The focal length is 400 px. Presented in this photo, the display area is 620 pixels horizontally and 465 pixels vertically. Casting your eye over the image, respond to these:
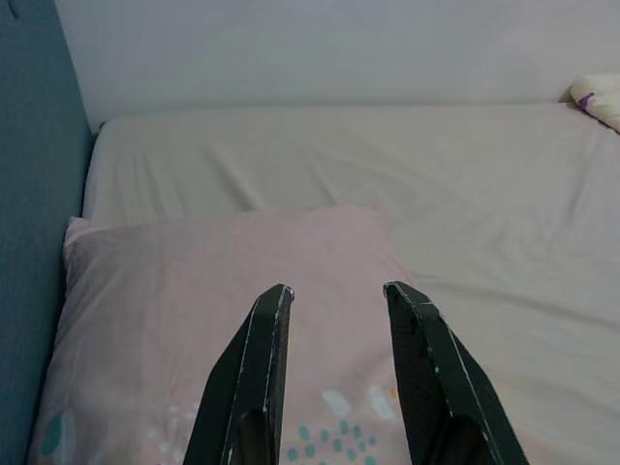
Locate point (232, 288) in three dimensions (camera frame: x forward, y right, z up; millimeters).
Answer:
(332, -67, -46)

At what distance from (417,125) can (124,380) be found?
76.8 centimetres

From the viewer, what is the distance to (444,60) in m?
0.89

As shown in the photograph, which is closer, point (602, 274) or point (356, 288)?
point (356, 288)

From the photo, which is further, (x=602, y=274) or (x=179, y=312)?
(x=602, y=274)

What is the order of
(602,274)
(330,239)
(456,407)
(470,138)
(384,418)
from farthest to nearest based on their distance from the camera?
(470,138), (602,274), (330,239), (384,418), (456,407)

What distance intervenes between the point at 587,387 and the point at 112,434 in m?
0.49

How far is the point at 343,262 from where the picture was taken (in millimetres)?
388

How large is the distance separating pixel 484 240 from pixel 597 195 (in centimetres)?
33.8

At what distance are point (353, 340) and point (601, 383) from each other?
34.1cm

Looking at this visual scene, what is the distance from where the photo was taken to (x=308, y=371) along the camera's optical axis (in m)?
0.29

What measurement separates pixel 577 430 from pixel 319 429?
332 millimetres

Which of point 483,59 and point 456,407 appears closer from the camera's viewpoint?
point 456,407

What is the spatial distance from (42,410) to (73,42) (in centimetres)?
58.7

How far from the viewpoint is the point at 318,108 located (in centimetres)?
84.7

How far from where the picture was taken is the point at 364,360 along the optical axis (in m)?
0.31

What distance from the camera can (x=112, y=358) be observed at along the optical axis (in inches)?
11.09

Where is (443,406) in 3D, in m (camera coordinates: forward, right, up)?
(0.069, 0.023, -0.031)

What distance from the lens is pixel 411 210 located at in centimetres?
64.7

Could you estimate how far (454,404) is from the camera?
0.07m

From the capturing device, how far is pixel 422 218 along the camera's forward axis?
2.081 feet

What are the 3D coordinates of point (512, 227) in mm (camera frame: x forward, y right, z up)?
(651, 329, 10)

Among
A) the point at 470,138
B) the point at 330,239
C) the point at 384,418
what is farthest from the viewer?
the point at 470,138
